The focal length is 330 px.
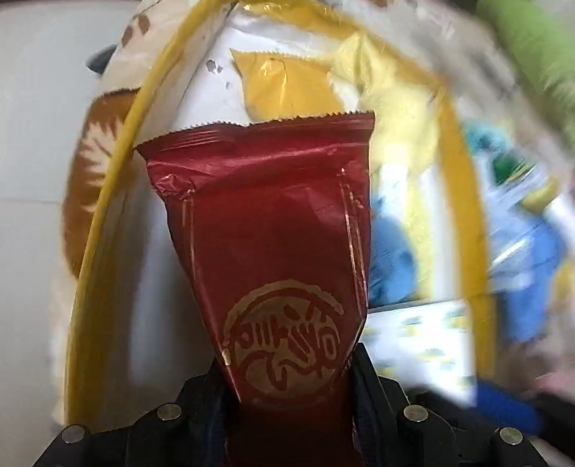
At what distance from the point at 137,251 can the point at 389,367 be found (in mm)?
114

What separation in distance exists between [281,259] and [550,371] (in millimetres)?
307

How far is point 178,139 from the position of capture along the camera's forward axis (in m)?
0.101

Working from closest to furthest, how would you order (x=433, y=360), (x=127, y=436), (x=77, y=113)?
(x=127, y=436) < (x=433, y=360) < (x=77, y=113)

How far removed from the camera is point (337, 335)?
3.64 inches

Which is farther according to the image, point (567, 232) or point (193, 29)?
point (567, 232)

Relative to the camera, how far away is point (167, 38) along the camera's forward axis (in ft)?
0.632

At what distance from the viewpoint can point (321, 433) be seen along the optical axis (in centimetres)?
8.7

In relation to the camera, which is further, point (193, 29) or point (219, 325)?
point (193, 29)

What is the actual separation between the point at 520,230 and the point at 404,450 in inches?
9.53

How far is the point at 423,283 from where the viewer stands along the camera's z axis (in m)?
0.166

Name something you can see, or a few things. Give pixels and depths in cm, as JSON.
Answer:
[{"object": "dark red foil snack packet", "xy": [275, 244], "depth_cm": 9.8}, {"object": "gold-rimmed white tray", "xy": [104, 223], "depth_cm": 9.1}]

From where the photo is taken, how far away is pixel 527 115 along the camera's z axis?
45.0 centimetres

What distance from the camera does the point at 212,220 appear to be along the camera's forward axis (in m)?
0.101

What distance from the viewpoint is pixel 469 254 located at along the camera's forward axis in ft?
0.590

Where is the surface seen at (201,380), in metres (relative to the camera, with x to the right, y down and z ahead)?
(-0.026, 0.043, 0.088)

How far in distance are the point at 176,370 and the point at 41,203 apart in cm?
57.2

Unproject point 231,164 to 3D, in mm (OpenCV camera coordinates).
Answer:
(-18, -22, 103)
